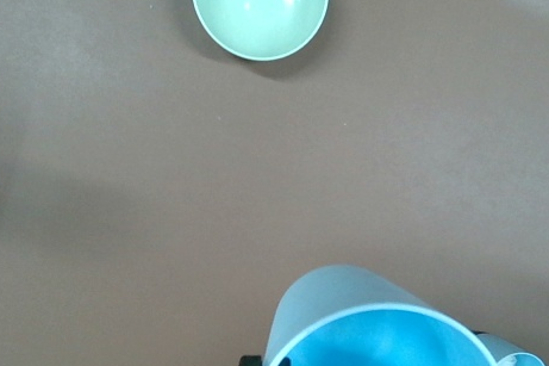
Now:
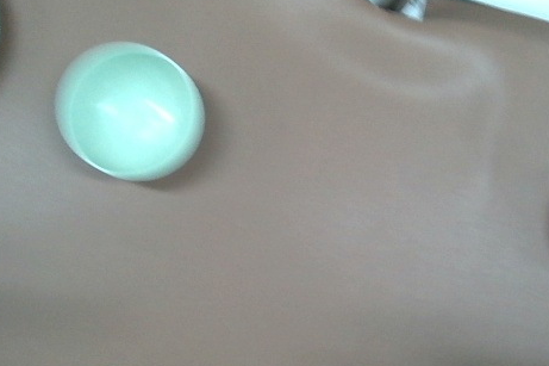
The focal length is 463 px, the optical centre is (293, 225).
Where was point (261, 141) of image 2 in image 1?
[375, 37]
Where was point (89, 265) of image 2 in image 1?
[193, 140]
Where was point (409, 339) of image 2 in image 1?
[481, 253]
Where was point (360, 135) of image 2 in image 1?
[474, 44]
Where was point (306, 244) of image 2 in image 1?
[402, 149]
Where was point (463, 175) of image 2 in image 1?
out of view
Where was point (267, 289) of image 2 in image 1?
[358, 187]
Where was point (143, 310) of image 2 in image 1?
[239, 191]
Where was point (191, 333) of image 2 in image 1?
[281, 219]
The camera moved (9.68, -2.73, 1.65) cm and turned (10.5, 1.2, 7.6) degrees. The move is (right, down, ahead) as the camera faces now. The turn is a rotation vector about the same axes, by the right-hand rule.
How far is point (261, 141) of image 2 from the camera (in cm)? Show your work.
Same point in image 1: (375, 37)
Lens distortion: small
Corrected for the turn = (375, 37) rotated by (-10.5, -1.2, -7.6) degrees = (342, 122)
Parallax in x = 342 - 261 = 81 px
Pixels from centre = 342 - 293 = 49 px
Depth = (focal length × move right - pixels from centre × move ahead) / parallax = (463 × 9.68 - 49 × 1.65) / 81 = (4481.84 - 80.85) / 81 = 4400.99 / 81 = 54.3 cm
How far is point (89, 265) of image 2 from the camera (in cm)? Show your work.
Same point in image 1: (193, 140)
Lens distortion: small
Corrected for the turn = (193, 140) rotated by (-10.5, -1.2, -7.6) degrees = (180, 240)
Parallax in x = 180 - 89 = 91 px
Pixels from centre = 180 - 293 = -113 px
Depth = (focal length × move right - pixels from centre × move ahead) / parallax = (463 × 9.68 - (-113) × 1.65) / 91 = (4481.84 - (-186.45)) / 91 = 4668.29 / 91 = 51.3 cm
